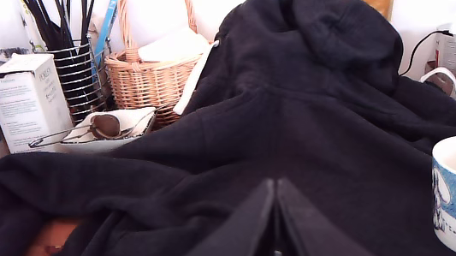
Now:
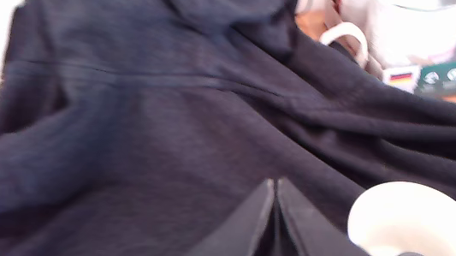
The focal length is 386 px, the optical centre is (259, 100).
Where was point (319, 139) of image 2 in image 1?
[415, 145]
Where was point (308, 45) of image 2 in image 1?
[408, 84]
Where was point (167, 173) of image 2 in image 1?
[294, 154]
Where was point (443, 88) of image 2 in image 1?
out of view
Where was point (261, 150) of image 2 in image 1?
[366, 144]
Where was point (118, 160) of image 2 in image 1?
[262, 141]
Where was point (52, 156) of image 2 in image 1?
[227, 122]
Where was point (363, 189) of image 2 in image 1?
hidden
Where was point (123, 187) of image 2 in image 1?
[264, 159]
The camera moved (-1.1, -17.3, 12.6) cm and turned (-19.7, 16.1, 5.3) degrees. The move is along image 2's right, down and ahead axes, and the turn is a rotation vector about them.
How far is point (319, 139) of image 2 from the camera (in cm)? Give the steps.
In image 1: (415, 145)
Lens distortion: small
Corrected for the turn = (415, 145) rotated by (19.7, -16.1, -5.3) degrees = (298, 2)
Disparity in y = 2 - 139 = -137 px
Pixels from centre = 2 - 100 = -98 px
Depth = (focal length × move down - pixels from centre × move ahead) / disparity = (386 × (-17.3) - (-98) × 12.6) / (-137) = (-6677.8 - (-1234.8)) / (-137) = -5443 / (-137) = 39.7 cm
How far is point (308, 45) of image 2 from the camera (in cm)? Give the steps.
In image 1: (408, 84)
Lens distortion: small
Corrected for the turn = (408, 84) rotated by (19.7, -16.1, -5.3) degrees = (290, -61)
Disparity in y = -61 - 45 = -106 px
Pixels from centre = -61 - 100 = -161 px
Depth = (focal length × move down - pixels from centre × move ahead) / disparity = (386 × (-17.3) - (-161) × 12.6) / (-106) = (-6677.8 - (-2028.6)) / (-106) = -4649.2 / (-106) = 43.9 cm
